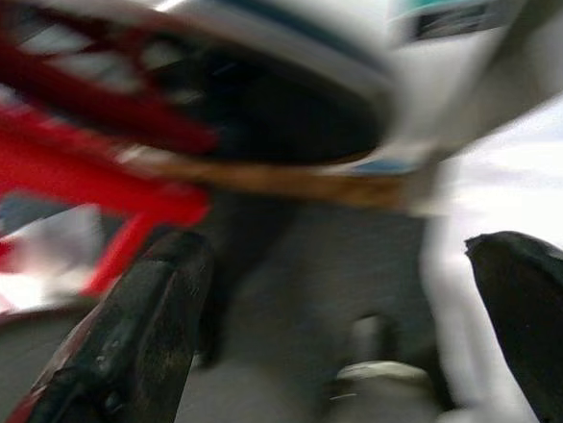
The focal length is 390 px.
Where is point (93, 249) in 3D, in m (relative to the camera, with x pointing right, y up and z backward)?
(-0.392, -0.079, -0.804)

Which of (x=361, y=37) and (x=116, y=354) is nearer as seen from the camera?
(x=116, y=354)

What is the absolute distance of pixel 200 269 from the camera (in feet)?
0.295

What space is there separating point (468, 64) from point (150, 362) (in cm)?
29.9

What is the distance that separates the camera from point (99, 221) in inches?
31.79

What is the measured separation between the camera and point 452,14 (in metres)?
0.219

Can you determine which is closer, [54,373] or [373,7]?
[54,373]

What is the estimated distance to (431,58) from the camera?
0.883 feet

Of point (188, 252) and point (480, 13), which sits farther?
point (480, 13)

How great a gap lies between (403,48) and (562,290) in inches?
8.87

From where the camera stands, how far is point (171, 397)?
0.242 ft

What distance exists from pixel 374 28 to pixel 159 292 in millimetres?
220

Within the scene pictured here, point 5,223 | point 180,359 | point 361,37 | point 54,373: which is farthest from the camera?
point 5,223

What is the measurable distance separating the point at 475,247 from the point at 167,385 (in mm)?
79

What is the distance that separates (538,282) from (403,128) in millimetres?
385

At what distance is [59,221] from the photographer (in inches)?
32.64

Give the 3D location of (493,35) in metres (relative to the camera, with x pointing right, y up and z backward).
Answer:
(0.134, 0.111, -0.245)

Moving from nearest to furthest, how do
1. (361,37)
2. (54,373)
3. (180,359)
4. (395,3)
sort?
(54,373)
(180,359)
(395,3)
(361,37)

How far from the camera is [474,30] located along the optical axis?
0.236 meters

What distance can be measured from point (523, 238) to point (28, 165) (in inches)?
18.98

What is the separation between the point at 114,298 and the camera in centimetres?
6.6

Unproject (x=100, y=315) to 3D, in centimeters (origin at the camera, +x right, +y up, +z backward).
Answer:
(-2.9, -1.7, -6.3)

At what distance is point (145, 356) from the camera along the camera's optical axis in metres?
0.061
